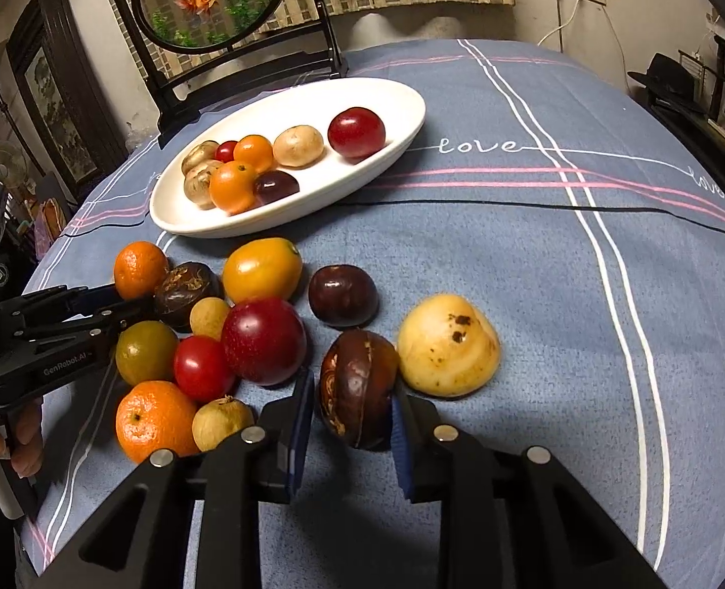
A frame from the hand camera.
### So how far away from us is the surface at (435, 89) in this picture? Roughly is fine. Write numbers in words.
eleven inches

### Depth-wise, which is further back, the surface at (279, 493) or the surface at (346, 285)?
the surface at (346, 285)

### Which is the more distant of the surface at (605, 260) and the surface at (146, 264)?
the surface at (146, 264)

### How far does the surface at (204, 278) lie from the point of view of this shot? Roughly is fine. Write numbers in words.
six inches

